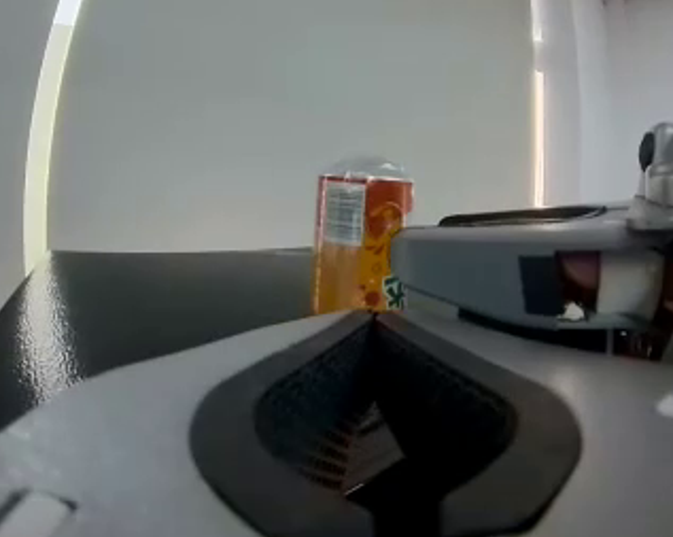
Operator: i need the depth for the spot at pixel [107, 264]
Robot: Approximately 32 cm.
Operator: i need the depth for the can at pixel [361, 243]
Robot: Approximately 19 cm.
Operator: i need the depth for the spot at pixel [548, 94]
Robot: Approximately 117 cm.
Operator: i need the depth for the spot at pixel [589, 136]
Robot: Approximately 119 cm.
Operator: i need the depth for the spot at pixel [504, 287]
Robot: Approximately 10 cm.
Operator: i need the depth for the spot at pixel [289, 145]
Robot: Approximately 66 cm.
